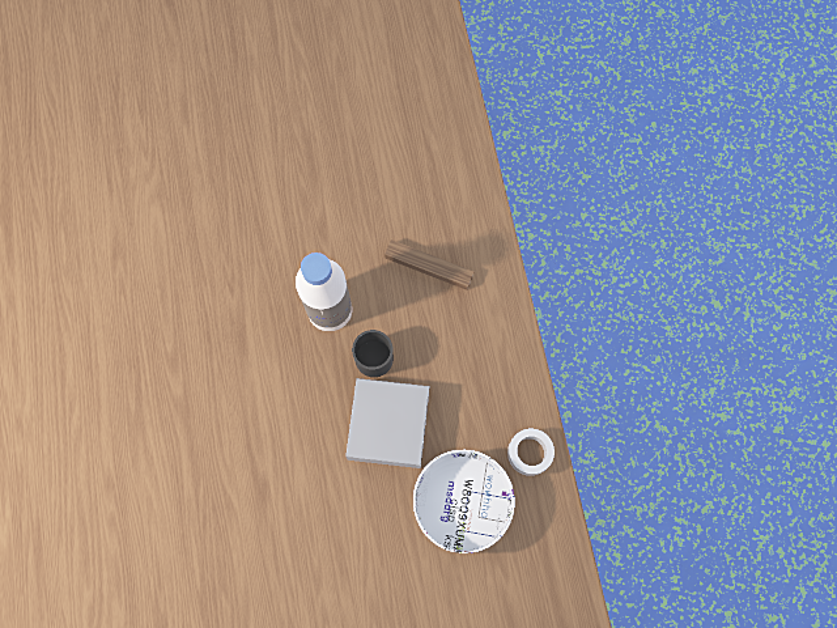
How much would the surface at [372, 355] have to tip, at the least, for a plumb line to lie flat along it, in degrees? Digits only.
90
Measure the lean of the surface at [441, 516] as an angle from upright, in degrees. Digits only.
90
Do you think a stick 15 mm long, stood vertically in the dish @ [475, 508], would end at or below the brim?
yes
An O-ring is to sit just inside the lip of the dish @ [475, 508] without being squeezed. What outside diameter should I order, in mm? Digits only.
102
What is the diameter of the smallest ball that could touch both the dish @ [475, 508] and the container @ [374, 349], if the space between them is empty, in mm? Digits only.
113
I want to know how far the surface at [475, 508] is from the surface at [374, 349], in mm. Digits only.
206
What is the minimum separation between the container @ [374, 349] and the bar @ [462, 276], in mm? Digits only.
94
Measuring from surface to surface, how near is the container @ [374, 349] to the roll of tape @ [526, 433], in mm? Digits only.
156
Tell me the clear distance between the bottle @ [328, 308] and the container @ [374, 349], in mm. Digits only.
30
